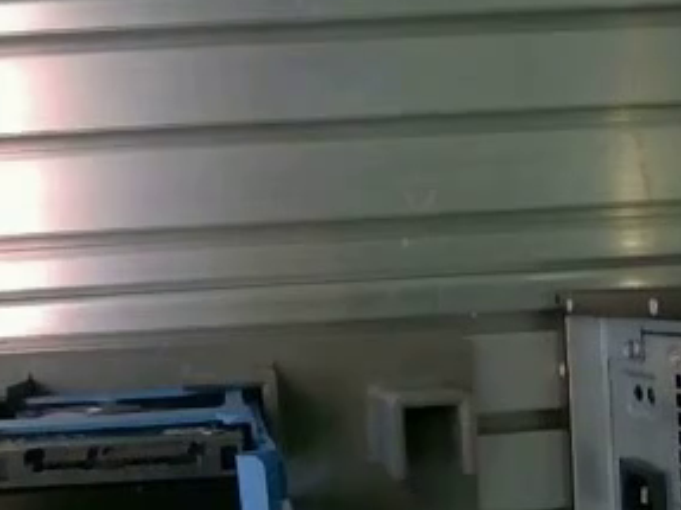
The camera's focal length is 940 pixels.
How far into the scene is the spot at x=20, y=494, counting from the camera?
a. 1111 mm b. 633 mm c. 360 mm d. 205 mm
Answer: d.
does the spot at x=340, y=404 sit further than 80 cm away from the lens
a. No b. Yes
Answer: a.
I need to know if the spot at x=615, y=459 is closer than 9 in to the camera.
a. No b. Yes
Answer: a.
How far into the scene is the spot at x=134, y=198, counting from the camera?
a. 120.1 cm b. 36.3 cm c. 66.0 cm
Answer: b.
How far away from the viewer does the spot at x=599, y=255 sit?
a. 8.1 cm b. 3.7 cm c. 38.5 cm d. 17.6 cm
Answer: c.
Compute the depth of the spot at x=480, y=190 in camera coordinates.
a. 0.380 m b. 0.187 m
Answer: a.
